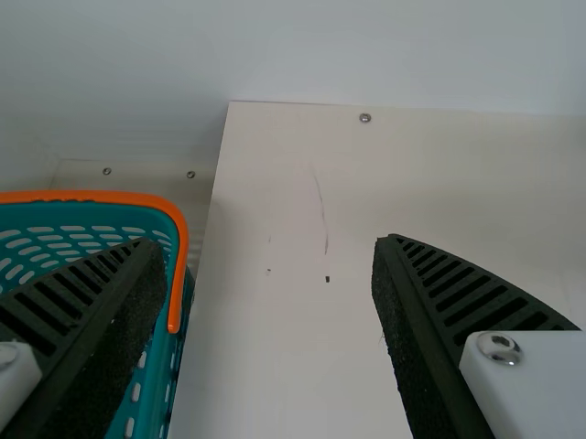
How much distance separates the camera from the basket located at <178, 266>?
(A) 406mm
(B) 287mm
(B)
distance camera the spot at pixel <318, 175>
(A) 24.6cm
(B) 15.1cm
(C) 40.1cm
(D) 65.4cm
(C)
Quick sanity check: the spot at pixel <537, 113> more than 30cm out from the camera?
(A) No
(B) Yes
(B)
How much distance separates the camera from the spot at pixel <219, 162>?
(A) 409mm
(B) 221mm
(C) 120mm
(A)
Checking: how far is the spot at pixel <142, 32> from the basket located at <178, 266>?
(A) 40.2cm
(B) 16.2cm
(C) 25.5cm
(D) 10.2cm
(C)
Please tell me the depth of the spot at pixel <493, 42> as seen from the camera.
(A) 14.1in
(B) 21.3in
(A)
